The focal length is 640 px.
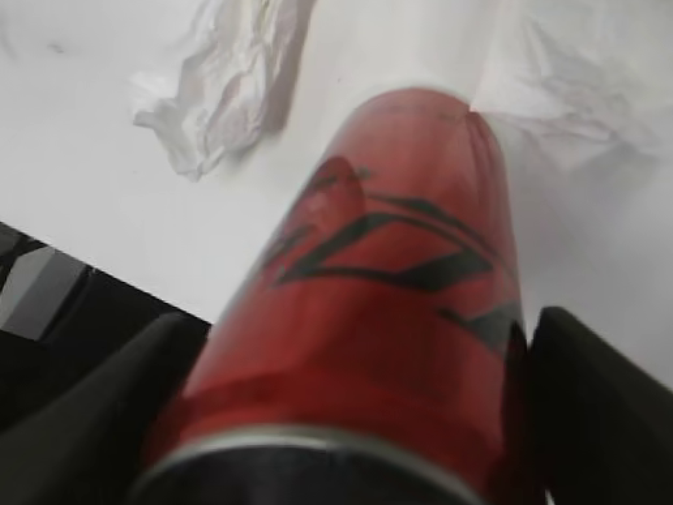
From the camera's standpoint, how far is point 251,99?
0.182 m

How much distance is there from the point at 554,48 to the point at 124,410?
137 mm

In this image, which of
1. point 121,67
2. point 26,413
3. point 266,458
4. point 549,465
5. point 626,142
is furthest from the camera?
point 26,413

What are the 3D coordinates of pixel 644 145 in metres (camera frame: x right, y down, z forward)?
(0.090, -0.031, 0.183)

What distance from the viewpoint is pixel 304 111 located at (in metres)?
0.203

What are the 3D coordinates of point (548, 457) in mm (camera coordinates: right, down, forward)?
(37, 36, 113)

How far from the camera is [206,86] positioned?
0.586 ft

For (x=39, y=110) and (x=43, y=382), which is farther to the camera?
(x=43, y=382)

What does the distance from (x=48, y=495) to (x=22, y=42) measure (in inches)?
7.41

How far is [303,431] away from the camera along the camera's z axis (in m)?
0.075

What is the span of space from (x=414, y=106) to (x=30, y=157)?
0.145 m

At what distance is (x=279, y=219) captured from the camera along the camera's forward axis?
224 millimetres

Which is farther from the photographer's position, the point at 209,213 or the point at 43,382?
the point at 43,382

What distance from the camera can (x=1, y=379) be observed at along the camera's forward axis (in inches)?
17.81

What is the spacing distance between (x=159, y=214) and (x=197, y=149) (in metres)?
0.056

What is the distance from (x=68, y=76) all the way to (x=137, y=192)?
0.044m

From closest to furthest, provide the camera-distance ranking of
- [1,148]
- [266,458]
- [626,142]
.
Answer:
[266,458]
[626,142]
[1,148]

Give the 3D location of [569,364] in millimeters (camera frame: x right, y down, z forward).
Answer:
(37, 18, 101)

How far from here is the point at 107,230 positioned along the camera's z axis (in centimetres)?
24.4

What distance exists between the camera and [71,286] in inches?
22.65

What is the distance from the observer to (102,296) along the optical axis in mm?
506

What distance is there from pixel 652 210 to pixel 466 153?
7.6 cm

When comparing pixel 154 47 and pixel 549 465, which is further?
pixel 154 47
